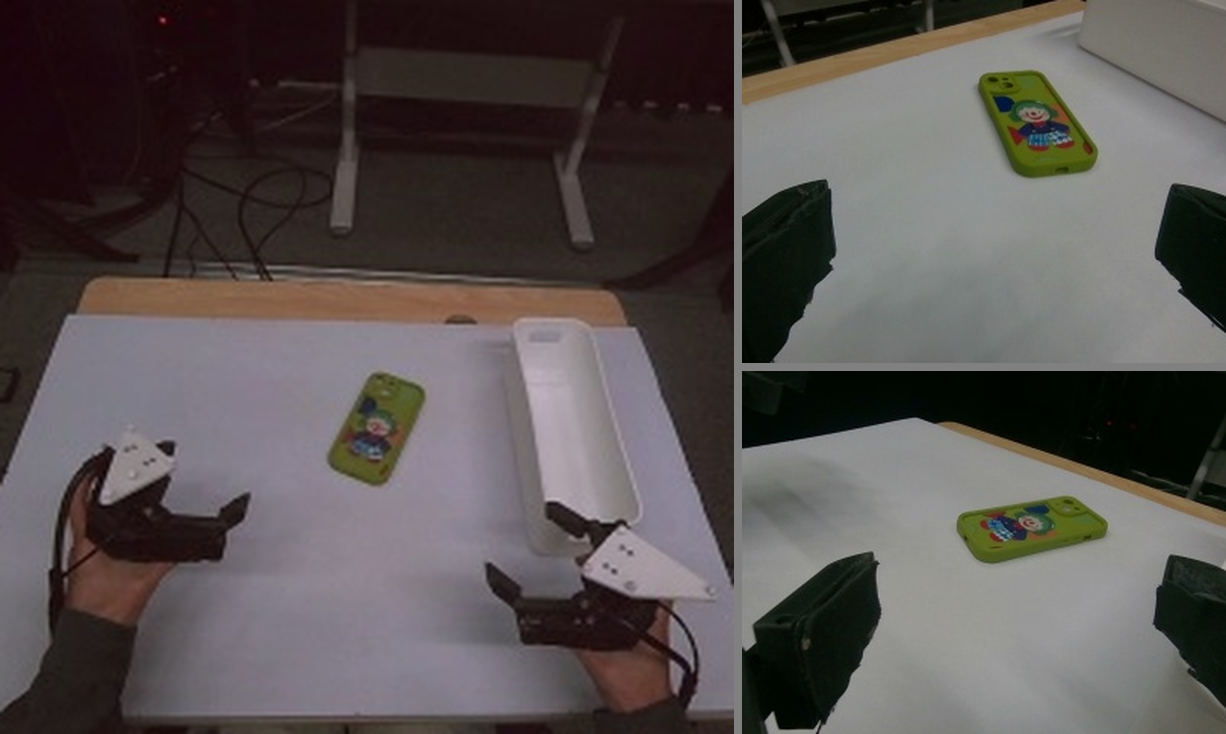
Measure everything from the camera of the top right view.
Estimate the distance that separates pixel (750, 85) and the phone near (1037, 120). 34.1 cm
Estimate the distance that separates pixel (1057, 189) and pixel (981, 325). 12.6 cm
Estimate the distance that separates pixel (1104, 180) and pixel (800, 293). 25.6 cm
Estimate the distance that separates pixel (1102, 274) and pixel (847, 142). 23.4 cm
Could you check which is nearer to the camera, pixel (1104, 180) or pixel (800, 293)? pixel (800, 293)
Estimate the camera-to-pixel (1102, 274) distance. 22.2 cm
